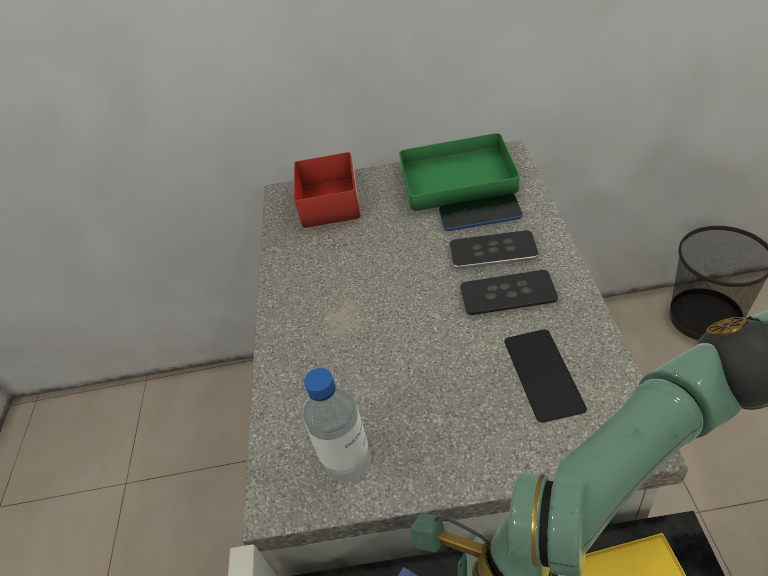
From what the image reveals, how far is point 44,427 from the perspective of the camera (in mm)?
2082

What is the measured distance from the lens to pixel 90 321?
1967 mm

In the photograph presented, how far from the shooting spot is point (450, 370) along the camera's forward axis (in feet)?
3.055

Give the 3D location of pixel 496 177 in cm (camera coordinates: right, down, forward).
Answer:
(23.1, -22.7, 125.2)

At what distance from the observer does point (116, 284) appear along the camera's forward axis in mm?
1869

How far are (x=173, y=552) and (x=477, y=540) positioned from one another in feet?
4.553

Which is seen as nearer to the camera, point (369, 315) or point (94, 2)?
point (369, 315)

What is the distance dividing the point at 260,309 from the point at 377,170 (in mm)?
439

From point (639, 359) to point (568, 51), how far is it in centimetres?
99.0

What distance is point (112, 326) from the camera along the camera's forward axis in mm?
1993

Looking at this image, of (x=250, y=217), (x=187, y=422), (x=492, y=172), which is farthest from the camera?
(x=187, y=422)

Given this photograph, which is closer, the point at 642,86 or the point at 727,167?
the point at 642,86

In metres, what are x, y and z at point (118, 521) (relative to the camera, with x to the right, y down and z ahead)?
(-0.782, 0.688, 1.798)

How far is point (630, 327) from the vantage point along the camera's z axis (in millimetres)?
2036

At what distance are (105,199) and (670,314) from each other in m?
1.777

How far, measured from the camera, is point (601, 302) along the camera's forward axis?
984mm

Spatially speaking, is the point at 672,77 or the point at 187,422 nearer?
the point at 672,77

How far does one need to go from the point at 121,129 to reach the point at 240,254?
0.486m

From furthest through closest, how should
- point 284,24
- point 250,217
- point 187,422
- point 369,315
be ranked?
point 187,422 → point 250,217 → point 284,24 → point 369,315

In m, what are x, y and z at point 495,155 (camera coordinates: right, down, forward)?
(0.239, -0.284, 1.307)

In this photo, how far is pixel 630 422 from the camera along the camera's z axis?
57.1 centimetres

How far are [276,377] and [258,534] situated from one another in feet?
0.824

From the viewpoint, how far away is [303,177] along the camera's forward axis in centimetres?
130.2
